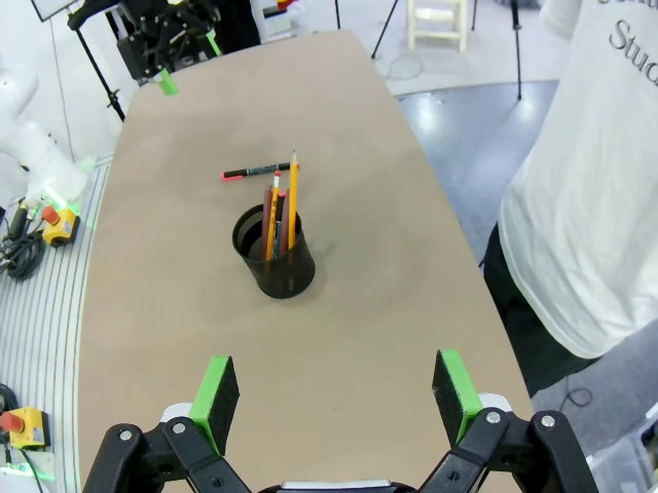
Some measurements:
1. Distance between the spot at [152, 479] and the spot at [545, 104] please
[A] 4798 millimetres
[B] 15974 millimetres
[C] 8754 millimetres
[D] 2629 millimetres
D
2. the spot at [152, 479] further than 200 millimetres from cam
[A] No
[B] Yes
A
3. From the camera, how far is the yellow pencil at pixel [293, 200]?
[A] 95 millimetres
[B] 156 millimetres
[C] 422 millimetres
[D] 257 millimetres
C
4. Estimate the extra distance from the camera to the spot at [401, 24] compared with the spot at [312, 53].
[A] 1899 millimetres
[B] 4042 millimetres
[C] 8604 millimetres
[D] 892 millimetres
A
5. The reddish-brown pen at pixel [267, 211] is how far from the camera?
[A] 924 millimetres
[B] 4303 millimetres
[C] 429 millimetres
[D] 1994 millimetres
C
